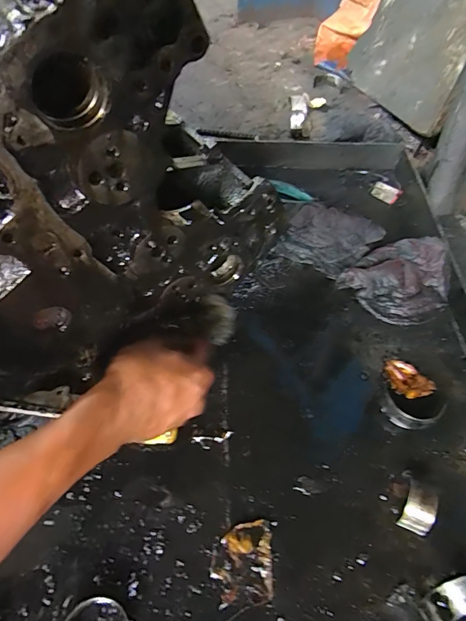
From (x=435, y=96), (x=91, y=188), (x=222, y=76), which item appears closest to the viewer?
(x=91, y=188)

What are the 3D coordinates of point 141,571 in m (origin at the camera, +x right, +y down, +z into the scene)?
(-0.084, 0.240, 0.374)

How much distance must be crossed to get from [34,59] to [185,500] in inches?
15.15

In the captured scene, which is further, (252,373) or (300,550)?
(252,373)

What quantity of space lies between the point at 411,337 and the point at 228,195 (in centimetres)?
30.7

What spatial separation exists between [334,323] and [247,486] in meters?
0.247

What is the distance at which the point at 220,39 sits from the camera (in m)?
1.197

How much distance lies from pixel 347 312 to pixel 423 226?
0.801 feet

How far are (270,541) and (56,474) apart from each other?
0.785ft

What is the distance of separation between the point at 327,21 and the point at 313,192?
0.713 metres

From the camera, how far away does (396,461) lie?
0.444 meters

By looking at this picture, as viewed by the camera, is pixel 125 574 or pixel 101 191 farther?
pixel 125 574

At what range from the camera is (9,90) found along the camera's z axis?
0.699ft

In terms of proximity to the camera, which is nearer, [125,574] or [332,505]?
[125,574]

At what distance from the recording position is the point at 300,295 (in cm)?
58.8

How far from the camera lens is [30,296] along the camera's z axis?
0.318 metres

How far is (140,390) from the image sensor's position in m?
0.295

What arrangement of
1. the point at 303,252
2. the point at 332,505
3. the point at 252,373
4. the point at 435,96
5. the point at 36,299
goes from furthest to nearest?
1. the point at 435,96
2. the point at 303,252
3. the point at 252,373
4. the point at 332,505
5. the point at 36,299

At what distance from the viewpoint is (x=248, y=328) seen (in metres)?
0.541

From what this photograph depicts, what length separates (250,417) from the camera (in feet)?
1.540

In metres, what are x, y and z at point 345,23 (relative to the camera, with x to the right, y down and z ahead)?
(0.305, -0.778, 1.103)

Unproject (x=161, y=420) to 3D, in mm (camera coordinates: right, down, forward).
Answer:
(-55, 84, 312)

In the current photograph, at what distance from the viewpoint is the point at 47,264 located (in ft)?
0.996
